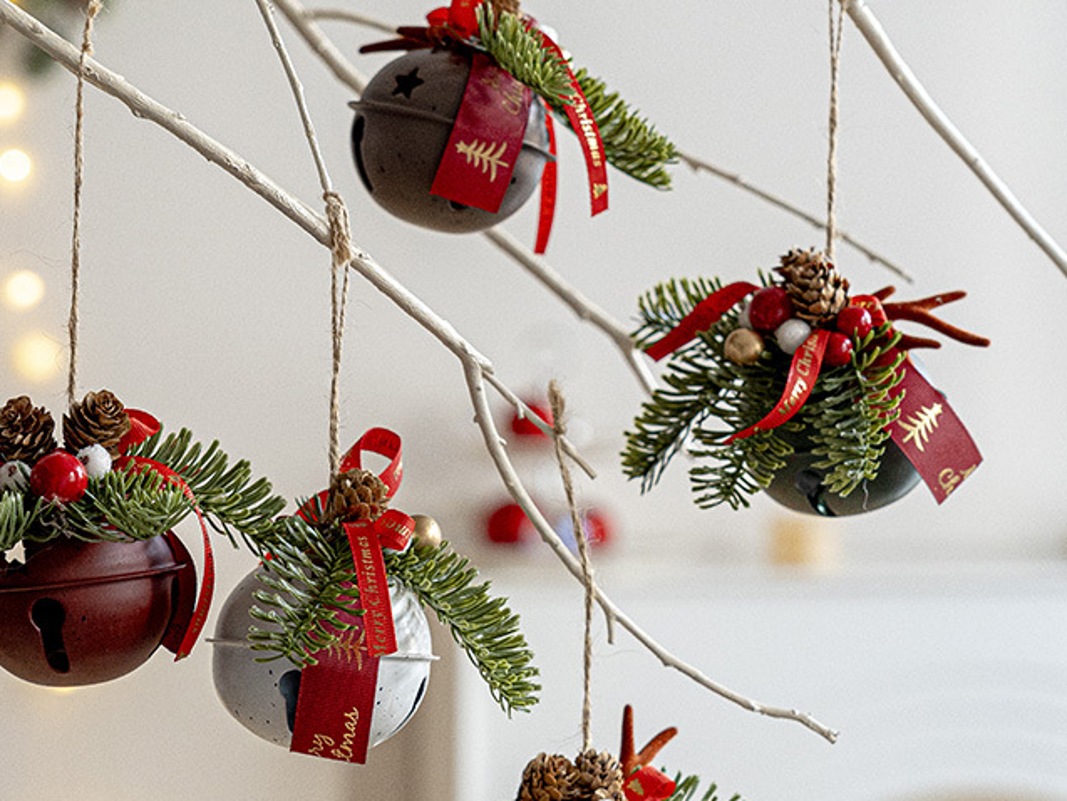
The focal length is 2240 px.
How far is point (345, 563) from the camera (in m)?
0.61
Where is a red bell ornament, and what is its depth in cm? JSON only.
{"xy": [81, 607], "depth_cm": 63.1}
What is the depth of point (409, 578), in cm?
61.3
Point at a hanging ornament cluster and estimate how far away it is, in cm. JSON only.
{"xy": [61, 532], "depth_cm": 62.9}
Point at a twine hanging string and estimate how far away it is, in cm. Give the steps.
Pixel: (77, 181)
Edge pixels: (67, 406), (94, 0)
Span in the image = sqrt((94 - 67)**2 + (406 - 0)**2) = 407 px
True span ~ 11.8 cm
Depth = focal length * true span / span in the image = 2240 * 11.8 / 407 = 64.9 cm
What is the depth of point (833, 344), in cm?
63.5
